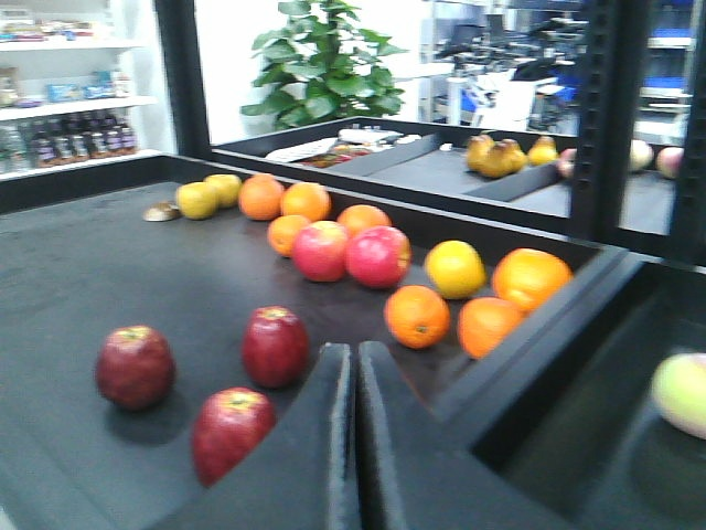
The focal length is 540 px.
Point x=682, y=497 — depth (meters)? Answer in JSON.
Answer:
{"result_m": 0.449}
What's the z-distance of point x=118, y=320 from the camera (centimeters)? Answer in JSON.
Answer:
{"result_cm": 73.7}
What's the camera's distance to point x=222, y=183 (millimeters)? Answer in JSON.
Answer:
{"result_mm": 1193}
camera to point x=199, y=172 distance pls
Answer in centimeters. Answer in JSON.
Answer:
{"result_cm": 137.6}
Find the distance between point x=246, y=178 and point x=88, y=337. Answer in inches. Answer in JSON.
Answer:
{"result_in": 24.5}
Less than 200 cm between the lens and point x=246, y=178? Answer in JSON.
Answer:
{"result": true}
